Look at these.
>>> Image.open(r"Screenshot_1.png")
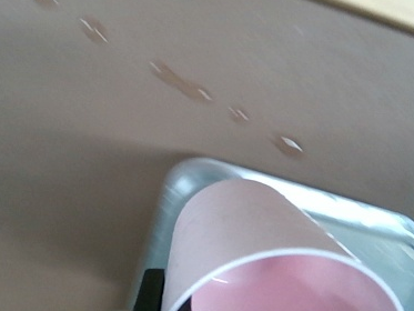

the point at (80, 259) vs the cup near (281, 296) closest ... the cup near (281, 296)
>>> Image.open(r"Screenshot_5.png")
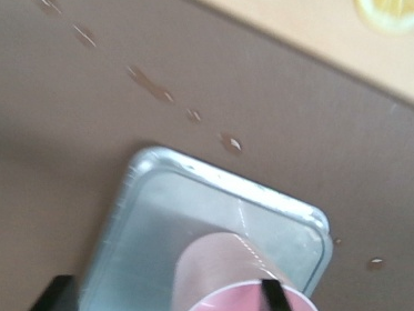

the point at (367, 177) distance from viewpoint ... 32.5cm
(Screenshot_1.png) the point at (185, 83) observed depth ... 22.8cm
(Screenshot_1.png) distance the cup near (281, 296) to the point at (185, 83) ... 11.5cm
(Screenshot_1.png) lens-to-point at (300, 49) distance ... 22.9cm
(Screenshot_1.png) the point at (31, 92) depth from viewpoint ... 22.3cm
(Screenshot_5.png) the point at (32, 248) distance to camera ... 30.5cm
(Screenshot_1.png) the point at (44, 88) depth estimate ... 22.3cm
